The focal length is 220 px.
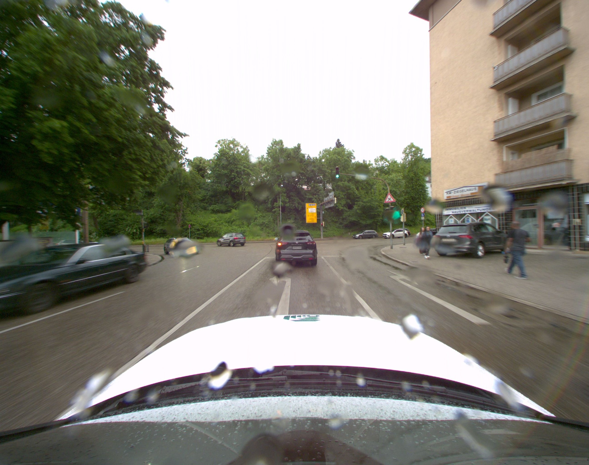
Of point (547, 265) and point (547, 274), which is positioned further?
point (547, 265)

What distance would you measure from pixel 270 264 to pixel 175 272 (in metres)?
4.11

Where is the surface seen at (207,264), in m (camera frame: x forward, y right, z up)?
(11.88, -4.89, -1.76)

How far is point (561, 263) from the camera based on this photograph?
313 inches

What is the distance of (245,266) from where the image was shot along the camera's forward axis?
10.1m

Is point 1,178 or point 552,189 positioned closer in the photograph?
point 1,178

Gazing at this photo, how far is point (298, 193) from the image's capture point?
50.3 m

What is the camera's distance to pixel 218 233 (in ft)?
135

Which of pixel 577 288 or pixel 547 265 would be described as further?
pixel 547 265

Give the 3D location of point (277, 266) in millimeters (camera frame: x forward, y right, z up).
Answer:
(8803, -829, -1388)

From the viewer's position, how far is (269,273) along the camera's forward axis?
27.7 ft

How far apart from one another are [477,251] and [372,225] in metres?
38.4

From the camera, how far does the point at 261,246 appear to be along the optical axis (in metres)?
25.6

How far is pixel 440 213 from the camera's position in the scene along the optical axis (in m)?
15.8

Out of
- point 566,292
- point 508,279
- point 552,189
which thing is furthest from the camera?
point 552,189

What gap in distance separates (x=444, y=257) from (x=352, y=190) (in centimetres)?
3811

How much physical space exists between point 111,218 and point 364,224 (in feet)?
154

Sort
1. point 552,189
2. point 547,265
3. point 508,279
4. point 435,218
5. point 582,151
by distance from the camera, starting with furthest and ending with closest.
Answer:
point 435,218 → point 552,189 → point 582,151 → point 547,265 → point 508,279

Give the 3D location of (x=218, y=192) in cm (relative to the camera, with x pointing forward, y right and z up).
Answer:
(4963, -1800, 852)

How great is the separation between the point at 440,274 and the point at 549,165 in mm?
8423

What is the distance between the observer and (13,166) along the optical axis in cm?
1032

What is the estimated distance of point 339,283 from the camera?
635cm

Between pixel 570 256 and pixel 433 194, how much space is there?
7.97m
